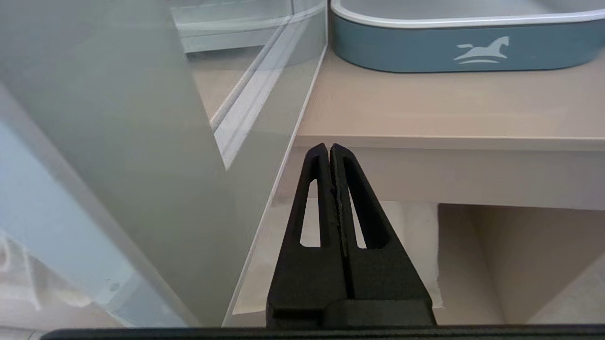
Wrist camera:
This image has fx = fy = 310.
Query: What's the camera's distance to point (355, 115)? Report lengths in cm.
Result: 31 cm
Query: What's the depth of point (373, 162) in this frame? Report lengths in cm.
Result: 31 cm
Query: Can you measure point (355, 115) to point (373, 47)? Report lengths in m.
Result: 0.10 m
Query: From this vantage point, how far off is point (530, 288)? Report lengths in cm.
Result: 53 cm
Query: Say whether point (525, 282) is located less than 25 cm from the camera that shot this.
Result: Nope
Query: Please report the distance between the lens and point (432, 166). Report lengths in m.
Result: 0.30 m
